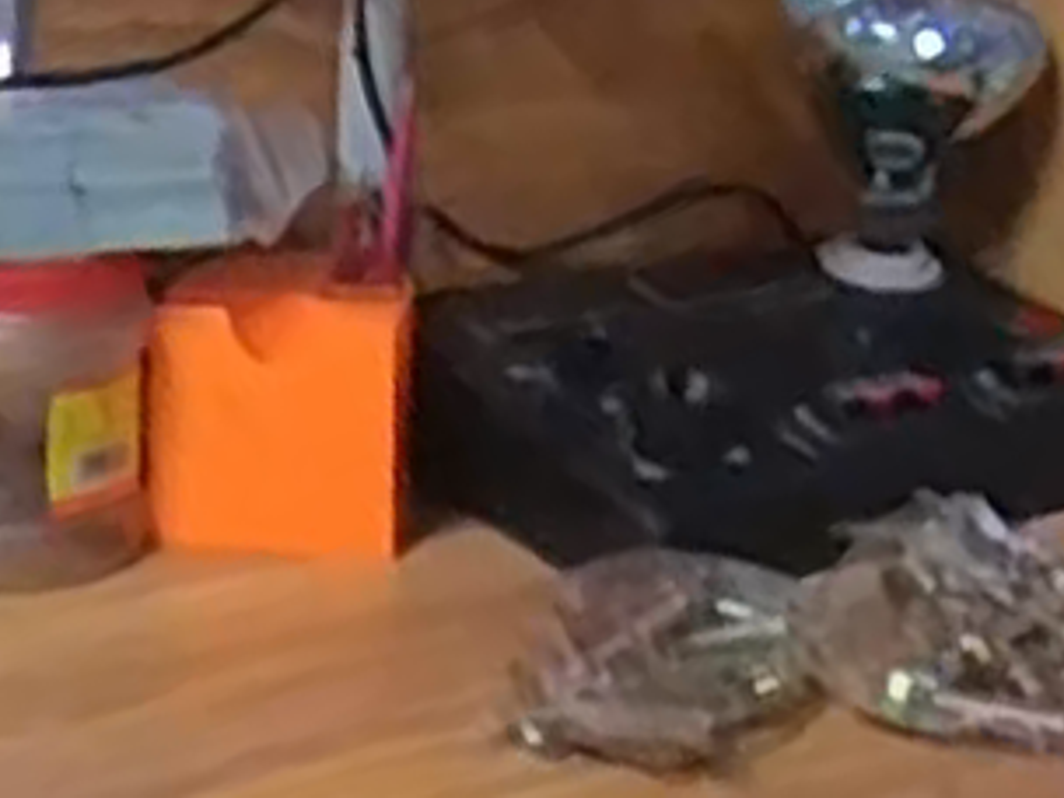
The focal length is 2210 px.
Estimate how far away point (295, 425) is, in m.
0.831
